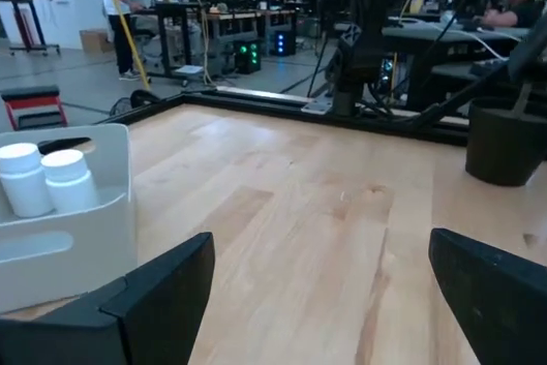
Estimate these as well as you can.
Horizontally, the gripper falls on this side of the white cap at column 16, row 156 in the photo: right
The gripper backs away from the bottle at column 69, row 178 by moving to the right.
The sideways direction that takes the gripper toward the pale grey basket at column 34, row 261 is left.
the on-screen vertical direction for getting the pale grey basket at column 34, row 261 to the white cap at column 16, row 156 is up
